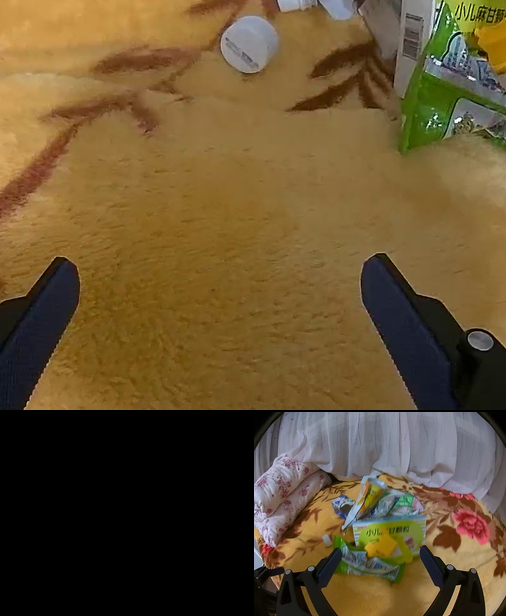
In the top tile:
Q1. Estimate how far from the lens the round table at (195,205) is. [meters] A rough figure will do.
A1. roughly 0.15 m

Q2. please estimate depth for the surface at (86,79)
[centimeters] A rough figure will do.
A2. roughly 17 cm

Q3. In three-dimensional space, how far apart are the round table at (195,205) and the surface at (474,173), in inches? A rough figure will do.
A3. roughly 6 in

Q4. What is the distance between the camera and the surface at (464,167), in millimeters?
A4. roughly 197 mm

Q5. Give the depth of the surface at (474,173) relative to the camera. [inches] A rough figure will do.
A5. roughly 8 in

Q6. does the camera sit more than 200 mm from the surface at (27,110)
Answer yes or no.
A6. no

